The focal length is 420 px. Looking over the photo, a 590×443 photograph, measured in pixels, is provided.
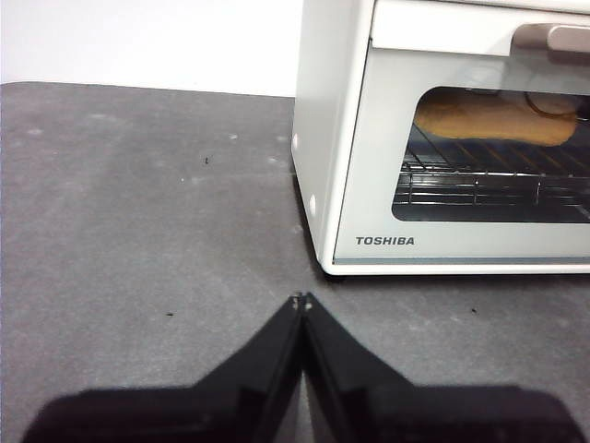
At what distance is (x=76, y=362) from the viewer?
9.45 inches

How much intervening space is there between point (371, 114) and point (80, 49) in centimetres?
58.5

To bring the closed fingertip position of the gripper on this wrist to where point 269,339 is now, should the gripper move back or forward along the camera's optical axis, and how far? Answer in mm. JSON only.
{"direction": "back", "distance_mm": 26}

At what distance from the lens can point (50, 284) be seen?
28.8 centimetres

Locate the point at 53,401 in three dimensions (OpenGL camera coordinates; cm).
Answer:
(-13.0, -9.4, -21.9)

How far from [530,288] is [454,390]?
1.061ft

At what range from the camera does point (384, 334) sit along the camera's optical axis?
0.919 feet

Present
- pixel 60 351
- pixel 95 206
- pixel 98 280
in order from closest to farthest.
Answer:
1. pixel 60 351
2. pixel 98 280
3. pixel 95 206

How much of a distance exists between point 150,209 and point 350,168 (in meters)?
0.210

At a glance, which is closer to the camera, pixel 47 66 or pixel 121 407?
pixel 121 407

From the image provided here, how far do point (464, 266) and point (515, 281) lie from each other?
75mm

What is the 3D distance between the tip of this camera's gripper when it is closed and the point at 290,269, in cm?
20.3

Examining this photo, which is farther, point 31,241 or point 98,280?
point 31,241

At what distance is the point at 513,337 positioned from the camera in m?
0.289

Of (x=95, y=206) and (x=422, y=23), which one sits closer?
(x=422, y=23)

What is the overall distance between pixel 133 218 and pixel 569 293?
36.4cm

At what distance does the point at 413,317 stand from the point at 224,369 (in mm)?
234

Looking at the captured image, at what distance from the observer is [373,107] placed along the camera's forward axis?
23.0 centimetres

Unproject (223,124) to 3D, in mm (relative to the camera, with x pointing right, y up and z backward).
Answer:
(-107, 134, -571)

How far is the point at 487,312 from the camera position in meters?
0.307

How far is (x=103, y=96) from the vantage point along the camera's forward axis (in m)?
0.620

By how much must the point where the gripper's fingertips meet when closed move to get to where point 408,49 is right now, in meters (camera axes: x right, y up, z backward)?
(0.053, 0.116, -0.088)

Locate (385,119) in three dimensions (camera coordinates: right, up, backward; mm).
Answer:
(47, 57, -234)

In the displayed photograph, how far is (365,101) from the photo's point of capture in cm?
22.8

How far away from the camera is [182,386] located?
0.714 feet

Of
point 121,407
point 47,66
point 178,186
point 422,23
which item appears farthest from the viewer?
point 47,66

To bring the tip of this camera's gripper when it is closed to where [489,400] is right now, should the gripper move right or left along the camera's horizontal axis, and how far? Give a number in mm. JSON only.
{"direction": "right", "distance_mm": 23}
